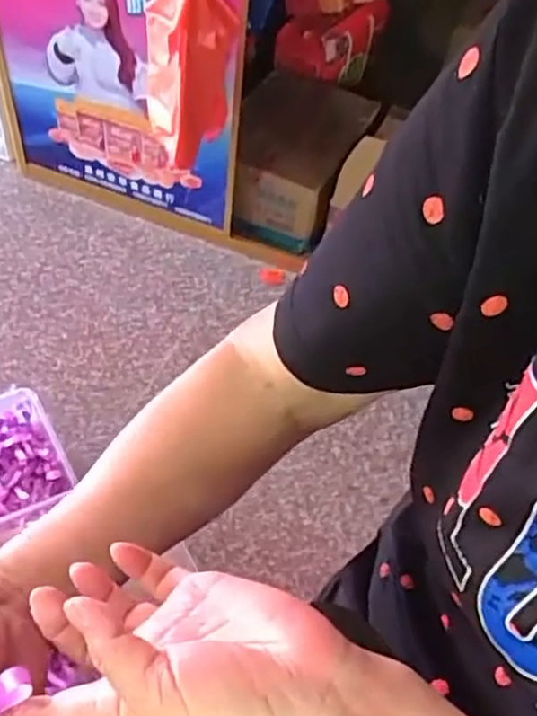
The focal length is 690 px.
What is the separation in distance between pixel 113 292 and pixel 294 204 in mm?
453

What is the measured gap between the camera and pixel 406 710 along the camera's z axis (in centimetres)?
25.4

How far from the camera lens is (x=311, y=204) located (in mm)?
1609

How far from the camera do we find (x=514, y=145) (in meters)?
0.234

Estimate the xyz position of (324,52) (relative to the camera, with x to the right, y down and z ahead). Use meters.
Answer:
(0.146, -0.833, 1.987)

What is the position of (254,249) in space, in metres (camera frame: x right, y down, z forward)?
(-0.037, -0.251, 1.642)

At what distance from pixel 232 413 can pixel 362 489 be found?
91.2cm

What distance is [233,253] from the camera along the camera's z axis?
5.444 ft

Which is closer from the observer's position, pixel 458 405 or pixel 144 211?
pixel 458 405

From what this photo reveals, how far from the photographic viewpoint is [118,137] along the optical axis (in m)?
1.580

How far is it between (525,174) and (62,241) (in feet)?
4.985

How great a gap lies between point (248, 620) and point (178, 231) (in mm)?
1488

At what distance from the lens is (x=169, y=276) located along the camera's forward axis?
5.182 ft

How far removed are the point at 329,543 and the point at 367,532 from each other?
7.8 centimetres

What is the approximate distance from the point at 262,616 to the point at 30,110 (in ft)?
5.541

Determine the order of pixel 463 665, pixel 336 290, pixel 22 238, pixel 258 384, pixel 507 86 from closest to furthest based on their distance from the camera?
pixel 507 86, pixel 336 290, pixel 463 665, pixel 258 384, pixel 22 238

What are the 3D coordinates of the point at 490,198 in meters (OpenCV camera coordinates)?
(0.073, -0.052, 0.242)

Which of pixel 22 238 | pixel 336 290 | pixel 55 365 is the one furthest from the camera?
pixel 22 238

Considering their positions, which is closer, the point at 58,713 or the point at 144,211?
the point at 58,713

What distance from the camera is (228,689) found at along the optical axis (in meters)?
0.239

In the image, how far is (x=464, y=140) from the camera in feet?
0.829

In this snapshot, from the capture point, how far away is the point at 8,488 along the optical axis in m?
1.012

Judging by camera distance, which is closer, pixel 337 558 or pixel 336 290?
pixel 336 290
